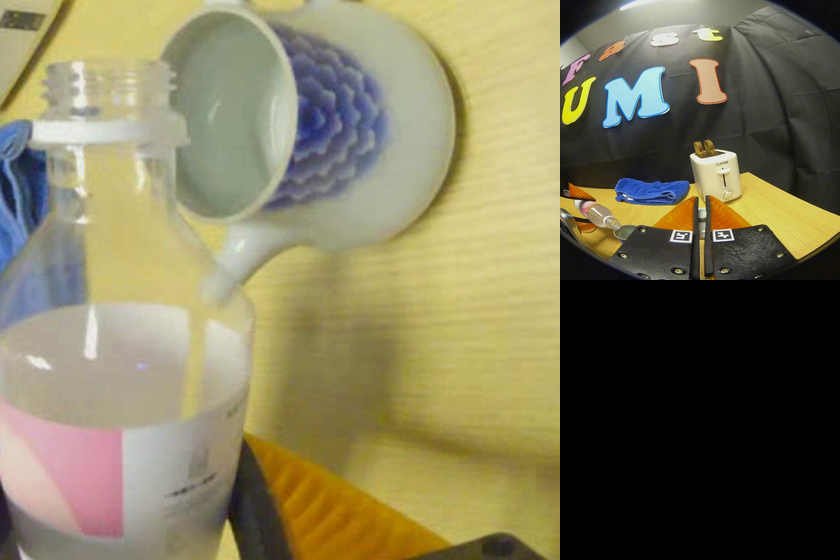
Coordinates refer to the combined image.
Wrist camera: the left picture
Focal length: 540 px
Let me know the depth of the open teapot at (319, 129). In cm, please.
11.8 cm
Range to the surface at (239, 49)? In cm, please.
13.5 cm
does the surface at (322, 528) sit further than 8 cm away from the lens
Yes
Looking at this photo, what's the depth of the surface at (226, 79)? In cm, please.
14.1 cm
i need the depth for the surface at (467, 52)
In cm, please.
14.9 cm
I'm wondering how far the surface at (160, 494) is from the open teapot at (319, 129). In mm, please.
96 mm
